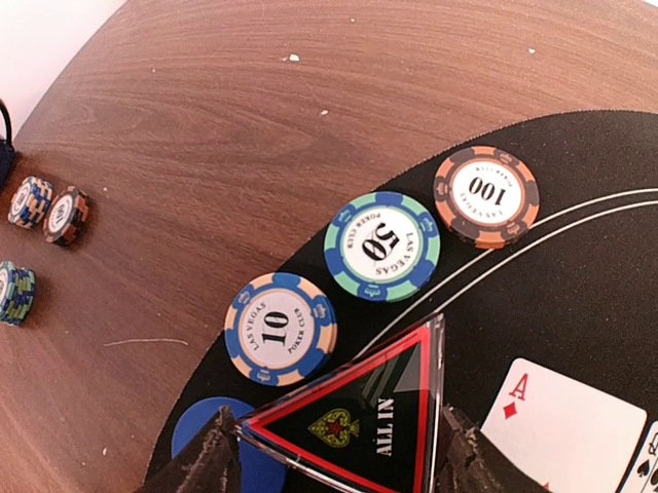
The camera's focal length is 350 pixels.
The camera's distance to the spot at pixel (301, 157) is greater than its distance to the spot at pixel (292, 296) by 1.5 inches.
By my estimate, the spot at pixel (539, 386) is 3.8 inches from the camera.
The estimated depth of the spot at pixel (246, 456) from the camera is 4.1 inches.
The camera is separated from the spot at pixel (575, 53) by 5.8 inches.
The range from the camera to the spot at pixel (36, 172) is 9.0 inches.
The camera sees the spot at pixel (252, 426) at a depth of 3.4 inches.
